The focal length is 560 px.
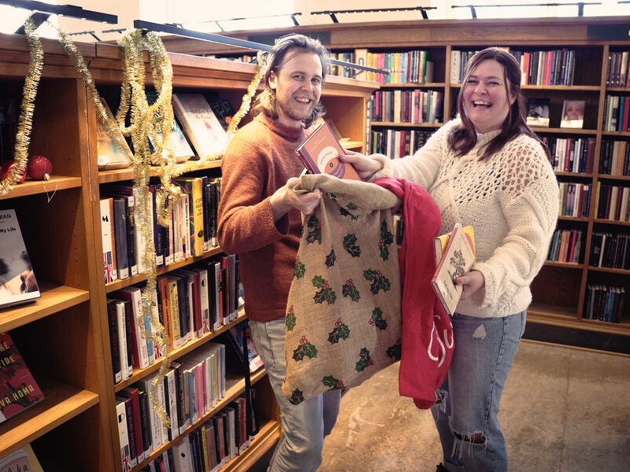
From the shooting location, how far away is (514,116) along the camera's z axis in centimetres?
164

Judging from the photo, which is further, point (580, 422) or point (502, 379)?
point (580, 422)

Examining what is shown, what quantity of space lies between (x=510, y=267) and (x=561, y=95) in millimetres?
2699

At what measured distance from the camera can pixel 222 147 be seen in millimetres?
1875

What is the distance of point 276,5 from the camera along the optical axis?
468cm

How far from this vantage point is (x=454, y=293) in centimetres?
135

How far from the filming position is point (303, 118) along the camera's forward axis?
1670 mm

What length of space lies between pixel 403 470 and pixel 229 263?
1140 millimetres

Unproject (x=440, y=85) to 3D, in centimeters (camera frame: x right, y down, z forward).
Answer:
(83, -100, 373)

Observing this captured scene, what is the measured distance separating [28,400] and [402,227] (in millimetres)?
1067

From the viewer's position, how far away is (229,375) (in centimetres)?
219

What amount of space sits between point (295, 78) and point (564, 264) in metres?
2.70

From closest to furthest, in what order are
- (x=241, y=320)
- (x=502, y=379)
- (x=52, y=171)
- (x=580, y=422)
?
(x=52, y=171) < (x=502, y=379) < (x=241, y=320) < (x=580, y=422)

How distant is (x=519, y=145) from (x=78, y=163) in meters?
1.15

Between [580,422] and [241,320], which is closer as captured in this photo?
[241,320]

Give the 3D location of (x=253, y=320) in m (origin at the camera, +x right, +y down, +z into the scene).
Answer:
(-0.18, 0.25, 1.66)

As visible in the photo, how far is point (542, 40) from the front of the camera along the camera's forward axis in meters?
3.37

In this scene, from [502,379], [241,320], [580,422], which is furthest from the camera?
[580,422]

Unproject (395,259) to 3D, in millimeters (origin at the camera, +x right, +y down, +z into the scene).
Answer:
(211, 61, 1466)

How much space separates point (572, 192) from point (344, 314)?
8.92ft

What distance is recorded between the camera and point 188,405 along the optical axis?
6.19 feet

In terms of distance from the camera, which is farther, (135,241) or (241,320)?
(241,320)

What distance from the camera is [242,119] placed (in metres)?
2.10
